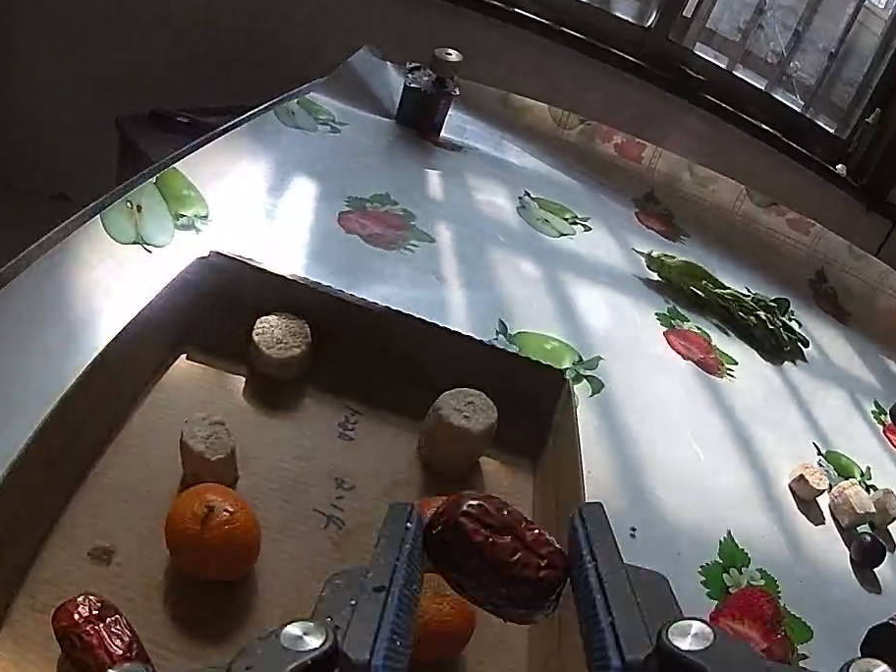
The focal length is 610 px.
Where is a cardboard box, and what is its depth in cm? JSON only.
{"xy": [566, 485], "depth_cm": 26.1}
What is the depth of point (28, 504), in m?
0.162
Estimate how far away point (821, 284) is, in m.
0.722
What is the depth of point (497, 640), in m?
0.219
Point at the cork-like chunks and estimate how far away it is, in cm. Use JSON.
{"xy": [844, 493], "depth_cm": 35.8}
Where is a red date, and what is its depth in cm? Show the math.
Position in the image: (497, 557)
Endpoints: (459, 595), (521, 512)
Size in pixels = sqrt((521 - 459)^2 + (595 - 512)^2) = 104 px
Actual size ≈ 2.2 cm
Depth = focal length * actual size / size in pixels = 610 * 2.2 / 104 = 12.9 cm
